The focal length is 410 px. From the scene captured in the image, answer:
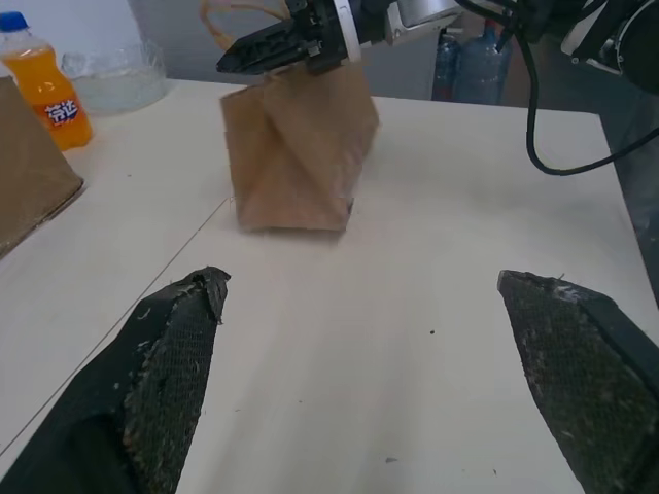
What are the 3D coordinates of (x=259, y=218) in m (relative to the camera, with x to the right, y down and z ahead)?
(-0.062, -0.028, 0.367)

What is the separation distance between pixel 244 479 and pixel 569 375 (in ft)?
0.673

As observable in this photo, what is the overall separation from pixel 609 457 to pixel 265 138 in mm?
312

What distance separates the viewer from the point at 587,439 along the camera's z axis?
0.070 meters

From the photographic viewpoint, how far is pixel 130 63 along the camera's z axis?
699 mm

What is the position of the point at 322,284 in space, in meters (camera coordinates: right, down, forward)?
(-0.006, 0.028, 0.333)

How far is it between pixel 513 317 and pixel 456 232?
0.284 metres

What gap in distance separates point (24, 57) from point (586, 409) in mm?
617

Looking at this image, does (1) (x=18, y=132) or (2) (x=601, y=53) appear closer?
(2) (x=601, y=53)

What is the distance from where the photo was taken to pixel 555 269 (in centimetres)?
33.2

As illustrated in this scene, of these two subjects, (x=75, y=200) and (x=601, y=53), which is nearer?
(x=601, y=53)

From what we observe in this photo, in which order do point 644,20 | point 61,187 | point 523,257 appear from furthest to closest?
point 61,187, point 523,257, point 644,20

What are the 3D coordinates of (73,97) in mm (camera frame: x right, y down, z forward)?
(-330, -198, 517)

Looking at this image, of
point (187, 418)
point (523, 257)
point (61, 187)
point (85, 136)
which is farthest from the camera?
point (85, 136)

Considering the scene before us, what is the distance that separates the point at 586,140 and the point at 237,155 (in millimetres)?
407

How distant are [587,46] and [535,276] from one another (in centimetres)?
26.4

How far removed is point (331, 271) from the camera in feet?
1.126

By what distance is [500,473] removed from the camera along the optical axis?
0.222 m

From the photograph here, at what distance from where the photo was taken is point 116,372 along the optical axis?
0.061 metres

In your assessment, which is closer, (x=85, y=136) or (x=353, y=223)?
(x=353, y=223)

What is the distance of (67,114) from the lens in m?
0.513

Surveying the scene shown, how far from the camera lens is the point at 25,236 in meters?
0.400

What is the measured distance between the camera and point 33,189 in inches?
15.74
